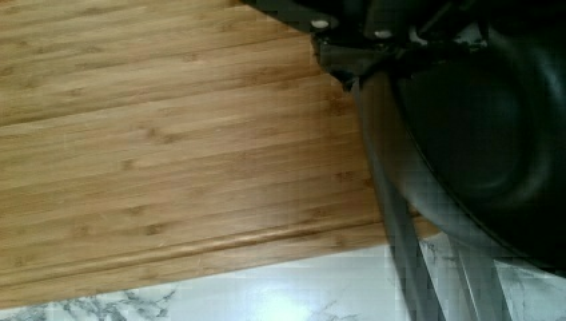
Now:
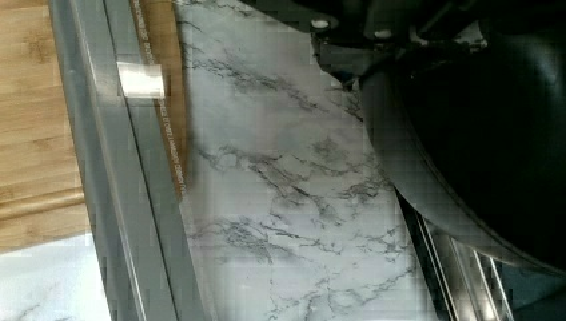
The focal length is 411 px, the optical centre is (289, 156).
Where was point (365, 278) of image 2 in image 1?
out of view
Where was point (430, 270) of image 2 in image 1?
out of view
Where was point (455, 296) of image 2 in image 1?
out of view
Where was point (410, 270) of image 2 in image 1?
out of view
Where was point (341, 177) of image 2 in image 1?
out of view
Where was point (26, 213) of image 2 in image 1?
[334, 228]
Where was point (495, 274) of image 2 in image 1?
out of view
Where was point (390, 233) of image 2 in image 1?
out of view
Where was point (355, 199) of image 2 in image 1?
out of view
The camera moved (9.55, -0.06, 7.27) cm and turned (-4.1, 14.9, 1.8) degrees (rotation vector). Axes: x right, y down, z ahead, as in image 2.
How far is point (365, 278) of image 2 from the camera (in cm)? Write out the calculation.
Match in image 1: out of view, so can't triangulate
Depth ~ 26.3 cm
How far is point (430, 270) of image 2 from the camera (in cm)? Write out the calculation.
Match in image 1: out of view, so can't triangulate
Depth ~ 23.7 cm
